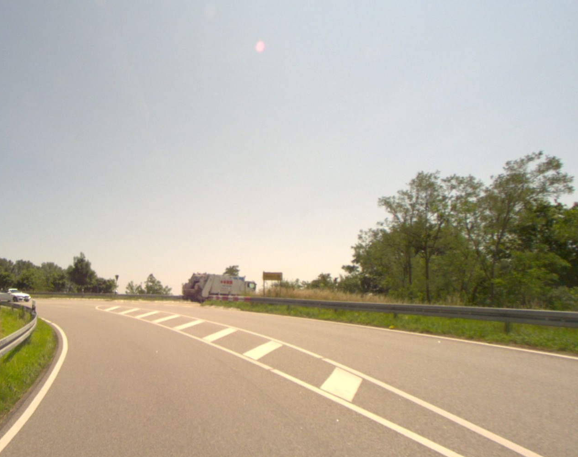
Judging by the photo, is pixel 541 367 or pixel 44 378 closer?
pixel 44 378

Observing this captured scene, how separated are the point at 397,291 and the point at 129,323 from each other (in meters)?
17.2

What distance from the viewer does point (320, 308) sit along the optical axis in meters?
18.8

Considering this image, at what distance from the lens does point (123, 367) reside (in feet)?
26.7

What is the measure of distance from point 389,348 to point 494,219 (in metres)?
12.9

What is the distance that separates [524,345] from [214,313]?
659 inches

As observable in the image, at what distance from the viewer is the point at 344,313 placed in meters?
18.0

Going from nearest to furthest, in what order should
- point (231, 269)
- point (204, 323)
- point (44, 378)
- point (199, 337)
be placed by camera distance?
1. point (44, 378)
2. point (199, 337)
3. point (204, 323)
4. point (231, 269)

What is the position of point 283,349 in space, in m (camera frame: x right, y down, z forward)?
(-0.20, 3.08, 10.66)

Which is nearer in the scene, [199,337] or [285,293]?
[199,337]

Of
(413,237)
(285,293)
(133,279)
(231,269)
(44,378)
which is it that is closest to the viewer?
(44,378)

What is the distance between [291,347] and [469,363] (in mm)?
3960

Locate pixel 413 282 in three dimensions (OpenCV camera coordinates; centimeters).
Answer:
(781, 390, 3144)

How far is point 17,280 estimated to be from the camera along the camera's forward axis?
67901 mm

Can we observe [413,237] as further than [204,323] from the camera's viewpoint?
Yes

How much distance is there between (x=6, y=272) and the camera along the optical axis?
67127 mm

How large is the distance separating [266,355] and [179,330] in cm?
665

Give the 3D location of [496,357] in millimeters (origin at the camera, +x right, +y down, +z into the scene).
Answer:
(3958, 2672, 9575)

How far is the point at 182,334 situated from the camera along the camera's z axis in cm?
1368

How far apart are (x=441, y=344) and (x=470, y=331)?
33.8 inches

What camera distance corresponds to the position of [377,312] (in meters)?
15.6

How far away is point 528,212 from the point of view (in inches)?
848

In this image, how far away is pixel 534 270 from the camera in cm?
1742
